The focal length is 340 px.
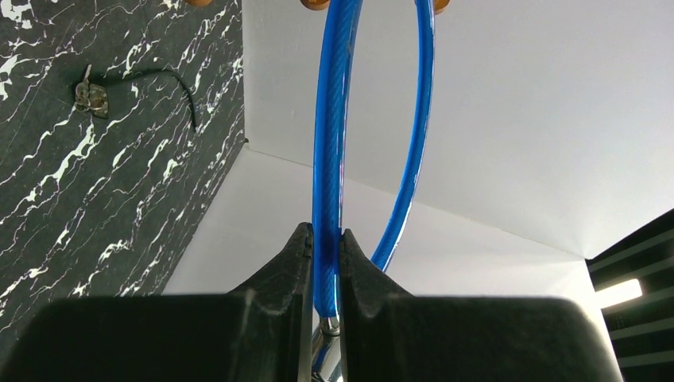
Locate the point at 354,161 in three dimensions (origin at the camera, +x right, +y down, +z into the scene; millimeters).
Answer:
(61, -84, 871)

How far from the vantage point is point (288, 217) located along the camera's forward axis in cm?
83.5

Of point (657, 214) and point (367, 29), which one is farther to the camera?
point (657, 214)

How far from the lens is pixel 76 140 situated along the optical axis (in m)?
0.320

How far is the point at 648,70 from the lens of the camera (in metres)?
0.532

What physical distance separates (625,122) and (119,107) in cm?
79.1

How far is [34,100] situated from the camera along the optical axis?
265mm

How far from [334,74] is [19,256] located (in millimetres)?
341

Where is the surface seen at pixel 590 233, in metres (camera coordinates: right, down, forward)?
(0.653, 0.098, 0.853)

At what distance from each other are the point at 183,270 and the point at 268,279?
27.39 inches

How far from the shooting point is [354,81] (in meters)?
0.690

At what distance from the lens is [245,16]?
2.045ft

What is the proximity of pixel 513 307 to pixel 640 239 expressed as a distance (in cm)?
264.7

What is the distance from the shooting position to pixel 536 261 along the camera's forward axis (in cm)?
87.0

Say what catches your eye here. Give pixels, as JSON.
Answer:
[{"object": "blue cable", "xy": [327, 159]}]

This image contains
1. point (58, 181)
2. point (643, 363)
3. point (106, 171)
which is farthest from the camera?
point (643, 363)

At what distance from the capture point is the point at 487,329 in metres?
0.032

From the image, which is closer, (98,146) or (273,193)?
(98,146)
